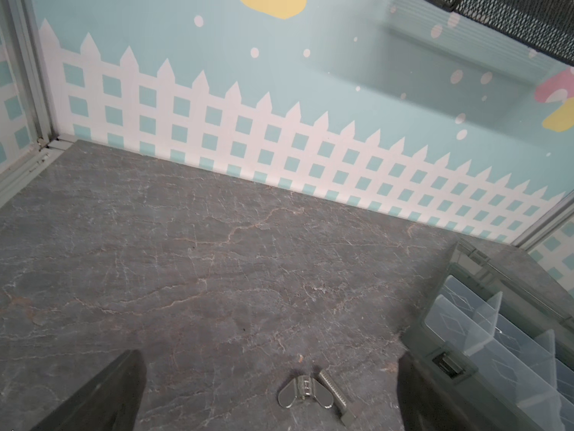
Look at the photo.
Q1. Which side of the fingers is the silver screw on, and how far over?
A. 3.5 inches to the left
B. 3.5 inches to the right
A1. B. 3.5 inches to the right

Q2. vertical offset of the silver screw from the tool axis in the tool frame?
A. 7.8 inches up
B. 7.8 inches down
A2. B. 7.8 inches down

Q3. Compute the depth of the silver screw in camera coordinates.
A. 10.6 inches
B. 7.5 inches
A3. A. 10.6 inches

